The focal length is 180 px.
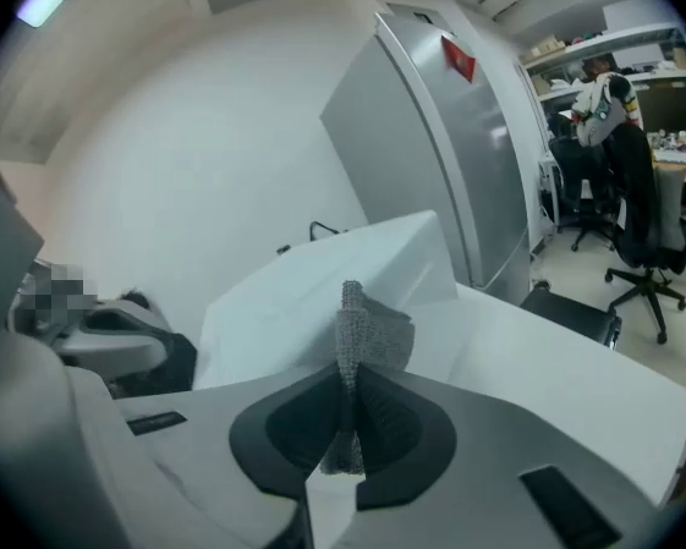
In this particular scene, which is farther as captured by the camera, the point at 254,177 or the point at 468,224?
the point at 254,177

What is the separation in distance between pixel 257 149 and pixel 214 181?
30.7cm

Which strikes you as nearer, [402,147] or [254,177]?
[402,147]

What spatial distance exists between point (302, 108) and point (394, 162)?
770mm

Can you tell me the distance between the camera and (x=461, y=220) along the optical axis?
523 millimetres

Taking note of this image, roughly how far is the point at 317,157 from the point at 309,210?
33.1cm

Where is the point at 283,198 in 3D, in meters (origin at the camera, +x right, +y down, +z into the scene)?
(-0.351, -0.438, 1.001)

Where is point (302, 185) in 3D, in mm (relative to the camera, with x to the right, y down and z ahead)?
(-239, -522, 1005)

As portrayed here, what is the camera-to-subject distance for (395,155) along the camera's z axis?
600 mm

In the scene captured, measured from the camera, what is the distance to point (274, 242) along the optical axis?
3.447 feet

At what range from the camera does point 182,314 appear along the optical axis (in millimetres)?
978

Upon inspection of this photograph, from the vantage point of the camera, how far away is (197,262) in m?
0.942

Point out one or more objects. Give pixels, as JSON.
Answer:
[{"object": "cloth", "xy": [368, 329]}]

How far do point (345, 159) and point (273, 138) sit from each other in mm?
461

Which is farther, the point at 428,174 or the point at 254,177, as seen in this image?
the point at 254,177

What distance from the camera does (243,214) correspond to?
3.159 ft

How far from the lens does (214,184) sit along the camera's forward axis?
873 mm

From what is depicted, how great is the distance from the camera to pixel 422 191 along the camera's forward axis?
0.595m
